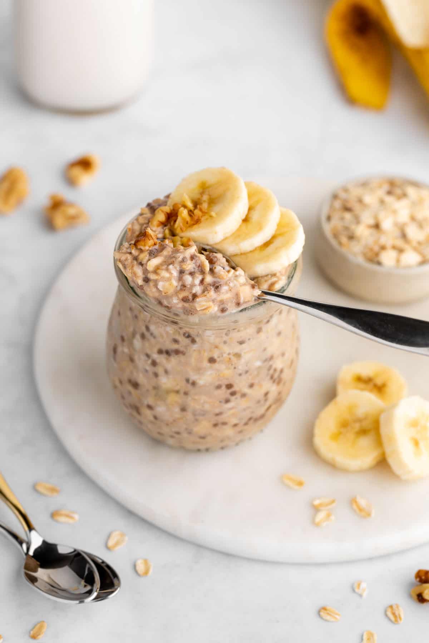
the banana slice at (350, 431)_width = 3 cm
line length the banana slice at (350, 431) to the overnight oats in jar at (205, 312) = 10 cm
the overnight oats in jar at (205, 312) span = 11 cm
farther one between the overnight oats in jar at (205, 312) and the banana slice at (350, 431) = The banana slice
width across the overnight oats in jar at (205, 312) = 7 cm
